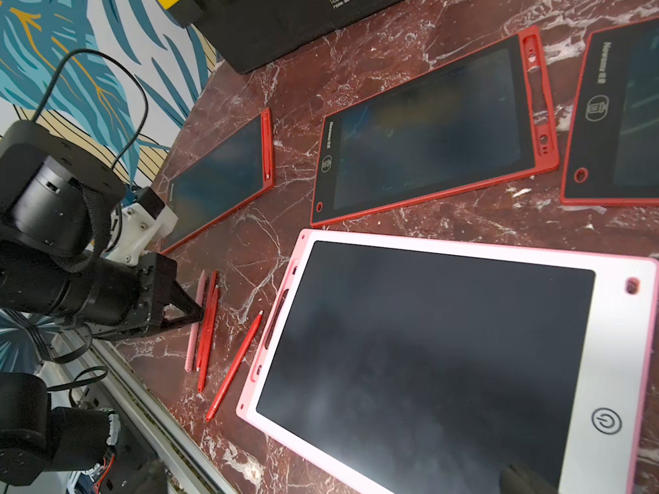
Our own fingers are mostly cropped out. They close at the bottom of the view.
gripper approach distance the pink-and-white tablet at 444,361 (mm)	131
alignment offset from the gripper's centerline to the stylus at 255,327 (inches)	left by 3 / down by 4
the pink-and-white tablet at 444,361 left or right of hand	right
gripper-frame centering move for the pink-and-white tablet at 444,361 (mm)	right by 79 / down by 64
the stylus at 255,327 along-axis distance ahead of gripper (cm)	23
